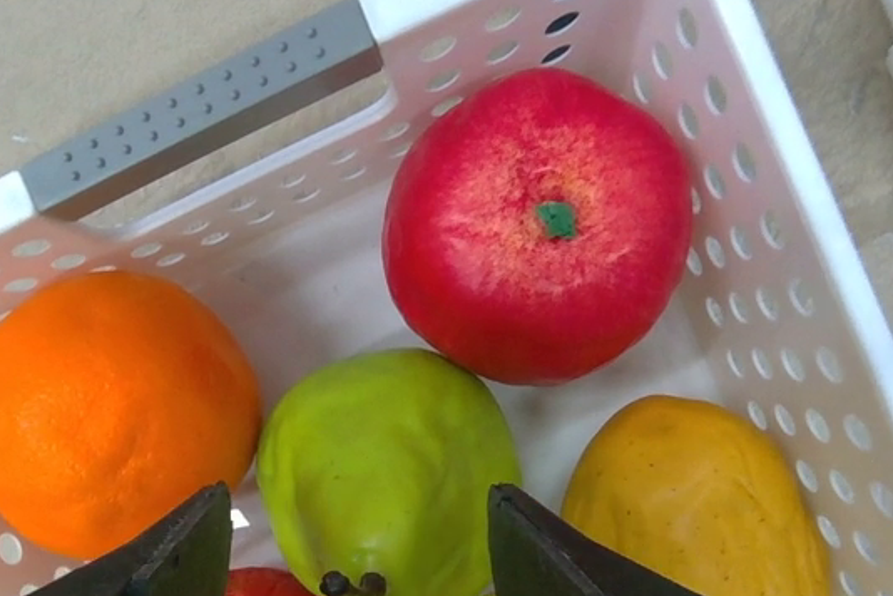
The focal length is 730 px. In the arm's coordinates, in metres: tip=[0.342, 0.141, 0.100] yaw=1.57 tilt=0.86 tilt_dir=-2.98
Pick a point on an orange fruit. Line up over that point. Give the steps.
Orange fruit: at (116, 395)
Spot straight below the gripper: (358, 518)
Offset right in the image: about -0.057 m
Offset up in the image: about 0.025 m
Image right, in the arm's axes = (cos(yaw), sin(yaw)) = (cos(1.57), sin(1.57)) = (0.001, 1.000)
Image up, in the arm's axes = (-sin(yaw), cos(yaw)) = (-1.000, 0.001)
Move = offset right * image right + offset up * image up = -0.057 * (0.001, 1.000) + 0.025 * (-1.000, 0.001) = (-0.025, -0.057) m
Target = tip + move = (0.342, 0.141) + (-0.025, -0.057) = (0.317, 0.084) m
Distance to move = sqrt((-0.025)^2 + (-0.057)^2) = 0.062 m
Lined up before moving (within 0.02 m)? 0.062 >= 0.02, so no
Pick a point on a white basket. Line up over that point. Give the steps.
White basket: at (770, 345)
Spot straight below the gripper: (358, 518)
Offset right in the image: about 0.091 m
Offset up in the image: about 0.038 m
Image right, in the arm's axes = (cos(yaw), sin(yaw)) = (cos(1.57), sin(1.57)) = (0.001, 1.000)
Image up, in the arm's axes = (-sin(yaw), cos(yaw)) = (-1.000, 0.001)
Move = offset right * image right + offset up * image up = 0.091 * (0.001, 1.000) + 0.038 * (-1.000, 0.001) = (-0.038, 0.091) m
Target = tip + move = (0.342, 0.141) + (-0.038, 0.091) = (0.304, 0.232) m
Distance to move = sqrt((-0.038)^2 + 0.091^2) = 0.099 m
Lined up before moving (within 0.02 m)? 0.099 >= 0.02, so no
